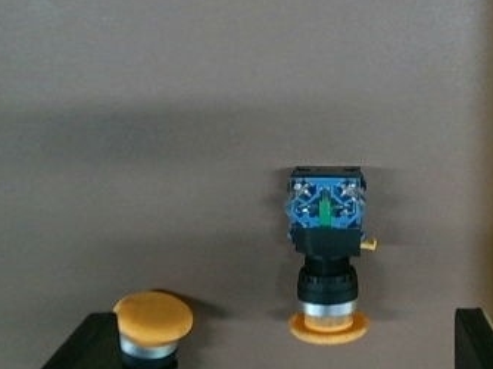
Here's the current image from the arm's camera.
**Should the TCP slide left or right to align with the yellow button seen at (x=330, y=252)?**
right

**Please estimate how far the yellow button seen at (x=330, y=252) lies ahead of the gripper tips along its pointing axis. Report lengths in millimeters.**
94

